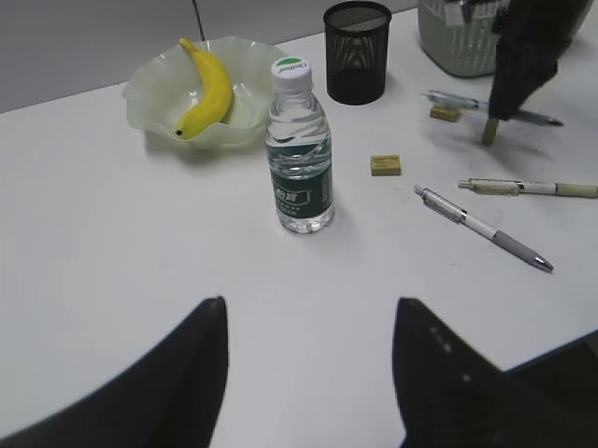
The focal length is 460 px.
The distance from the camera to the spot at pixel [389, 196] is 19.2 inches.
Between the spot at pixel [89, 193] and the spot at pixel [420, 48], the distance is 19.7 inches.
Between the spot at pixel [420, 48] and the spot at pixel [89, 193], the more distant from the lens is the spot at pixel [420, 48].
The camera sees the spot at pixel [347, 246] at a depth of 17.6 inches.
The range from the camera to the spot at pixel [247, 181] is 20.5 inches.
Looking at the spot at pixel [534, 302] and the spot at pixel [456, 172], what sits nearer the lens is the spot at pixel [534, 302].
